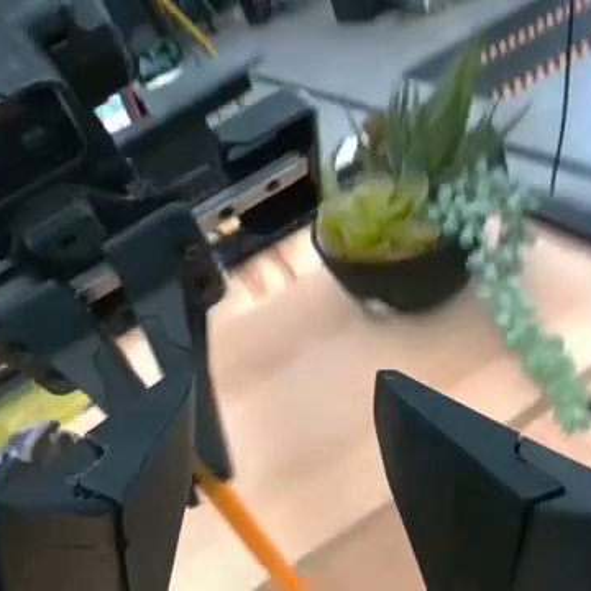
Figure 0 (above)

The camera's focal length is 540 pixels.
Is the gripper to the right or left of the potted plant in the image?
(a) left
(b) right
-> (a)
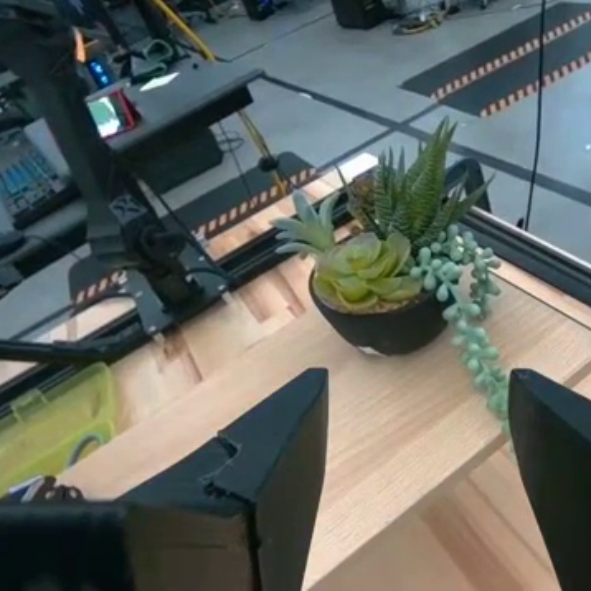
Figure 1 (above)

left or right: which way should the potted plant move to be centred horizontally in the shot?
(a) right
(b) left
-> (b)
